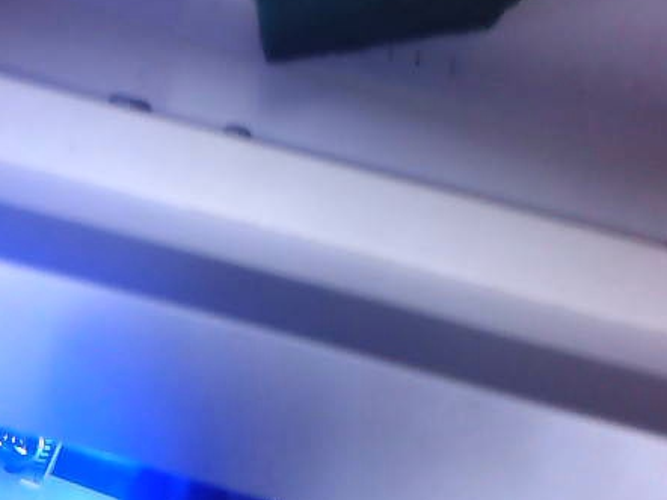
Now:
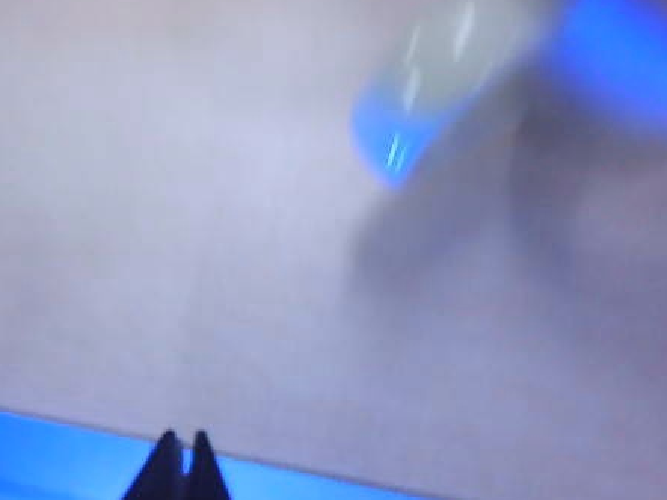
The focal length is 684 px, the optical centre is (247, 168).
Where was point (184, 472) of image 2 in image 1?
on the gripper
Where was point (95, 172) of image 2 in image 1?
out of view
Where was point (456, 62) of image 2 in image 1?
out of view
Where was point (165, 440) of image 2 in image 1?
on the gripper
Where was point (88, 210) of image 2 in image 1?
out of view
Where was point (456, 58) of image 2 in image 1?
out of view
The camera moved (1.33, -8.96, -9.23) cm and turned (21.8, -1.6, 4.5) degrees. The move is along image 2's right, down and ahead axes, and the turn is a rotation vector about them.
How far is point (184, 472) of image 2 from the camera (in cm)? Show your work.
In image 1: it moves with the camera, so can't triangulate
Depth ≈ 9.2 cm
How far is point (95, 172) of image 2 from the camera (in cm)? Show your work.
In image 1: out of view, so can't triangulate
Depth ≈ 18.1 cm
